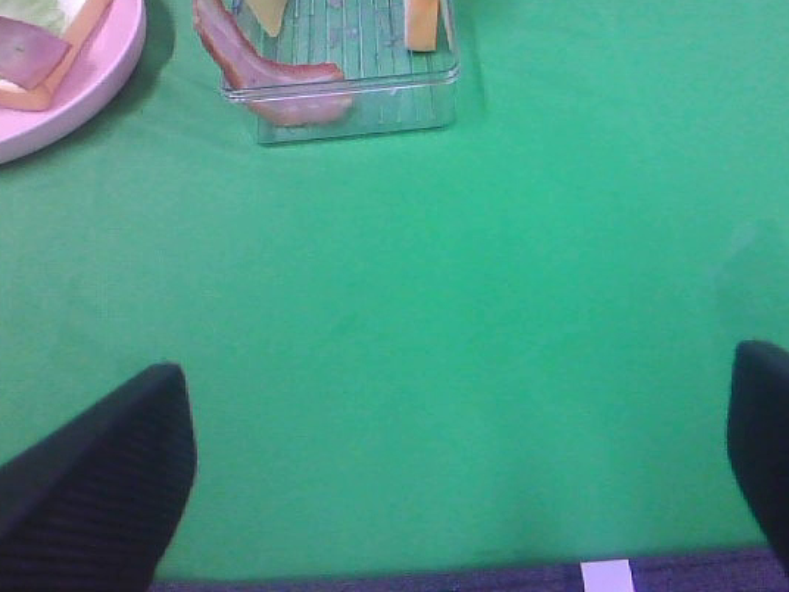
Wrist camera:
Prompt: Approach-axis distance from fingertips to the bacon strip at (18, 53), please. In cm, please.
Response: About 35.6 centimeters, forward only.

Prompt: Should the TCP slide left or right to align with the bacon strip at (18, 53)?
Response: For the bacon strip at (18, 53), it's left.

